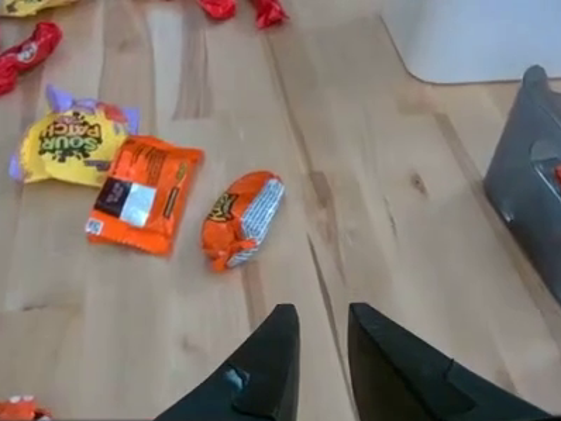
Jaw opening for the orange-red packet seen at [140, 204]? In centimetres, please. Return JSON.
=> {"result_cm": 4.9}
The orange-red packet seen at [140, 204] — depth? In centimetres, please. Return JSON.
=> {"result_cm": 27.4}
